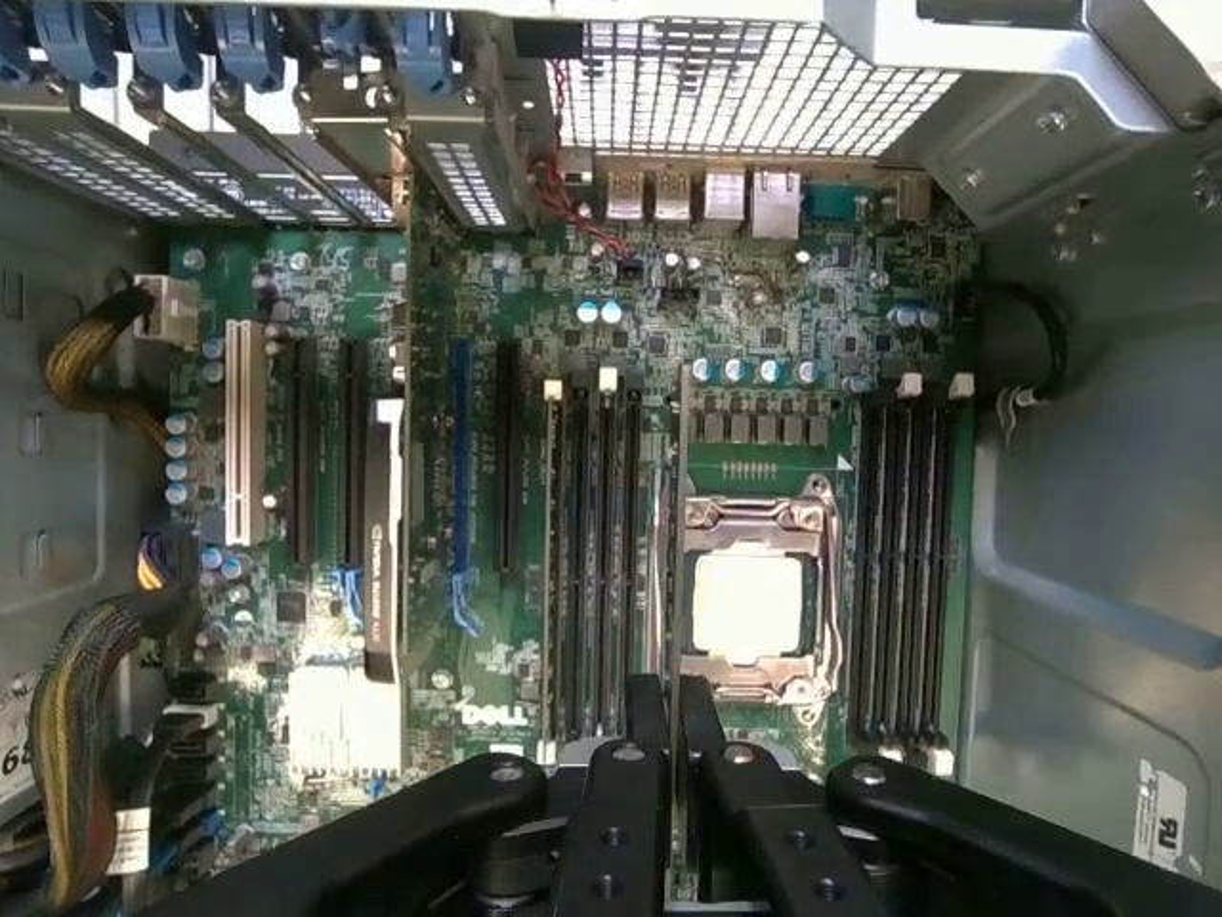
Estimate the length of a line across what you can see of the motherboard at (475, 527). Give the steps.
Physical size ≈ 30.8 cm
Edge pixels: (193, 531), (967, 521)
Size in the image = √((967 - 193)² + (531 - 521)²) = 774 px
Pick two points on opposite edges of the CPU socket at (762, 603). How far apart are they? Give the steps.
Physical size ≈ 8.2 cm
Edge pixels: (762, 497), (762, 702)
Size in the image = 702 - 497 = 205 px
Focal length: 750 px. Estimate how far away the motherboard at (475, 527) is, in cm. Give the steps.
Distance = focal length × physical size / size in the image = 750 × 30.8 / 774 = 29.8 cm
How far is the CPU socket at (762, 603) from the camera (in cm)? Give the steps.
Distance = focal length × physical size / size in the image = 750 × 8.2 / 205 = 30.0 cm
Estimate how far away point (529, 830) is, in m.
0.10
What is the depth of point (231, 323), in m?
0.28
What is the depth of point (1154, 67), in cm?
15.8
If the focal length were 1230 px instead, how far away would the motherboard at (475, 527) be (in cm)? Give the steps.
Distance = focal length × physical size / size in the image = 1230 × 30.8 / 774 = 48.9 cm
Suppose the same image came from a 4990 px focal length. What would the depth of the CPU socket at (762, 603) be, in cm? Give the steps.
Distance = focal length × physical size / size in the image = 4990 × 8.2 / 205 = 199.6 cm
